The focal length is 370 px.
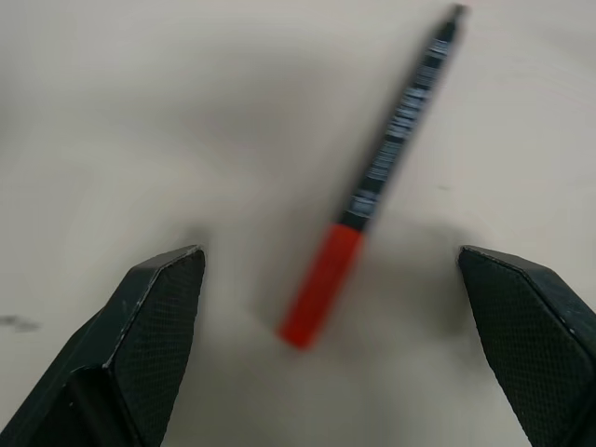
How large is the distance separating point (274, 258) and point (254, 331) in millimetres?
21

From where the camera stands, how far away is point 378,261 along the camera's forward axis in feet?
0.34

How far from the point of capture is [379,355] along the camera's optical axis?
0.314ft

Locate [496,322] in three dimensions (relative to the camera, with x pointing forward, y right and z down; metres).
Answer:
(0.081, 0.044, 0.022)

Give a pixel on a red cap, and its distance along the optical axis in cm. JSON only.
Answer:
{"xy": [322, 285], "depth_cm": 10.2}

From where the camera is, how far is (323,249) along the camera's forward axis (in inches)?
4.12

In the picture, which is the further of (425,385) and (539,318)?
(425,385)

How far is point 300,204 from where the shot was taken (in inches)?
4.36

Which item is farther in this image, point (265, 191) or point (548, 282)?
point (265, 191)

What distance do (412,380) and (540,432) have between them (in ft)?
0.10

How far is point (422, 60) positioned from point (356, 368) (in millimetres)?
99

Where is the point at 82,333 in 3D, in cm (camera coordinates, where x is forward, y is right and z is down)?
(6.1, -3.6, 1.8)

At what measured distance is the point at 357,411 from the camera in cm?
9.0

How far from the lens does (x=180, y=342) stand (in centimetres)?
8.1

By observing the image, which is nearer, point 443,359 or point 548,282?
point 548,282

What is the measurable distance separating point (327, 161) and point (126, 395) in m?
0.08

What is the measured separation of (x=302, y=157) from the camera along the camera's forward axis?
0.382ft

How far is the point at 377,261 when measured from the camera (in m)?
0.10
